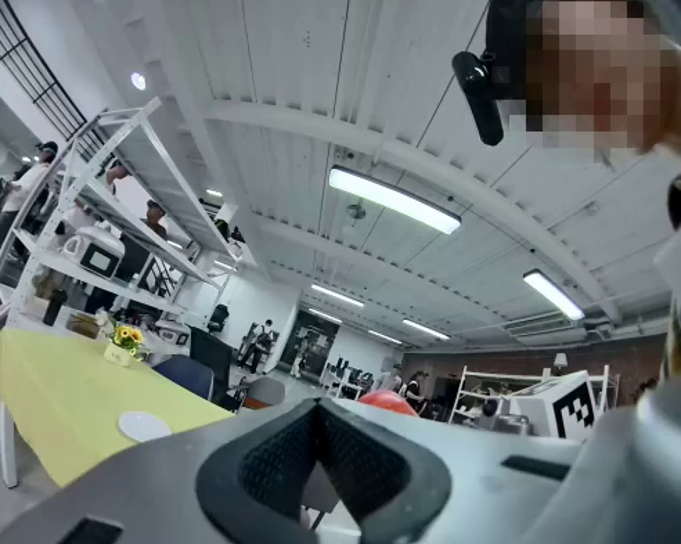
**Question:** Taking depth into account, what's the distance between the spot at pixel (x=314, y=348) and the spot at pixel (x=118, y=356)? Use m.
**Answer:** 4.9 meters

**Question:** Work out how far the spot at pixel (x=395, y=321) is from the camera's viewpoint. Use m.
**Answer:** 5.2 meters

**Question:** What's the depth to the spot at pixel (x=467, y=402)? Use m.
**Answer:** 3.6 meters

